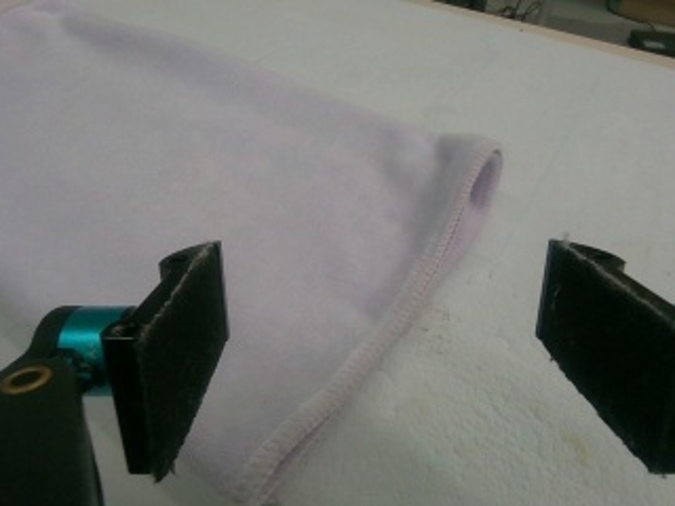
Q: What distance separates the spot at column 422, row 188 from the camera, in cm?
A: Estimated at 22.6 cm.
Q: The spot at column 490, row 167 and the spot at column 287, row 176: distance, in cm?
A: Straight line: 10.3 cm.
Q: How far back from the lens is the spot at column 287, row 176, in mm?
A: Approximately 232 mm.
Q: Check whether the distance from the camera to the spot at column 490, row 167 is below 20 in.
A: yes
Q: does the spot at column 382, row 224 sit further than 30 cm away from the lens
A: no
